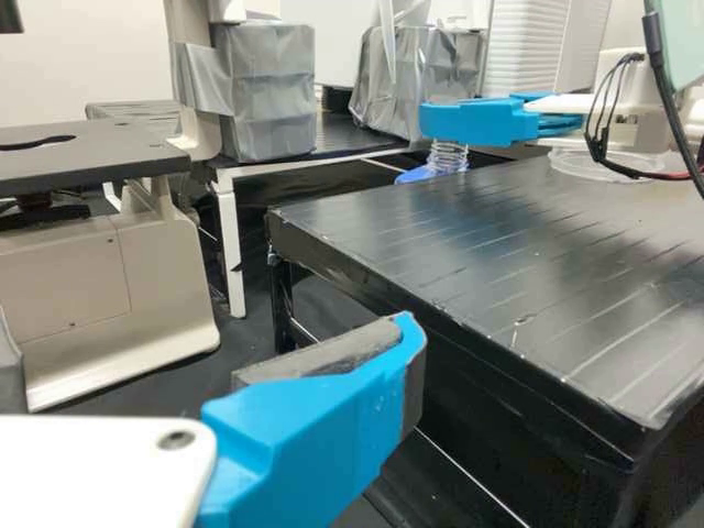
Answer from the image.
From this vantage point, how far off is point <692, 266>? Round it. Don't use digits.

Twenty-five centimetres.

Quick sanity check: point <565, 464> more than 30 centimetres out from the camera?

Nope.

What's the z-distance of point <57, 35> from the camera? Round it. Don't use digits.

Eighty centimetres.

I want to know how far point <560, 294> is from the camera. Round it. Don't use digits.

Twenty-two centimetres.

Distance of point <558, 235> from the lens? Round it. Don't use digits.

Twenty-eight centimetres.

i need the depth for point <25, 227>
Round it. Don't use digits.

Thirty-six centimetres.

